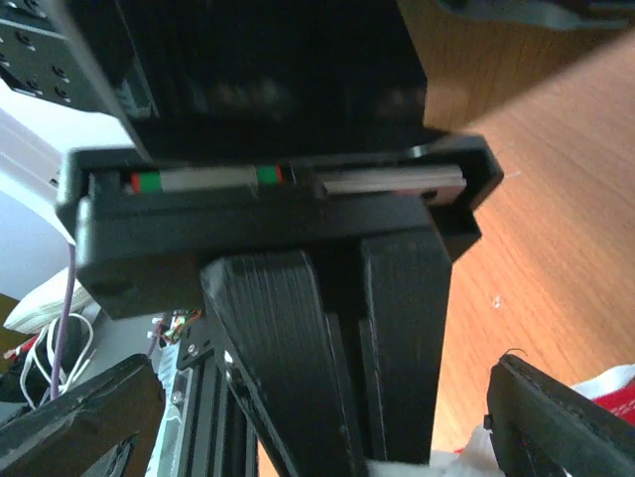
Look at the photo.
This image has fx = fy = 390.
**Question:** Let me know the depth of point (x=108, y=215). Report lengths in centimeters. Digits only.
**Answer:** 6.9

**Question:** How far from point (x=575, y=243) is point (x=131, y=288)? Report lengths in centimeters. Digits only.
**Answer:** 23.9

**Question:** Which of these is closer to the viewer: point (x=40, y=211) or point (x=520, y=269)?
**Answer:** point (x=520, y=269)

**Question:** between point (x=131, y=288) and point (x=575, y=243) which is further from camera
**Answer:** point (x=575, y=243)

**Question:** Please give distance of point (x=221, y=278) from point (x=178, y=321). Report lengths in centimeters. Digits only.
**Answer:** 45.8

**Question:** How far would I have to move to get from point (x=520, y=269) to point (x=40, y=211) in a straight line? Report lengths in centimeters. Digits only.
**Answer:** 39.9

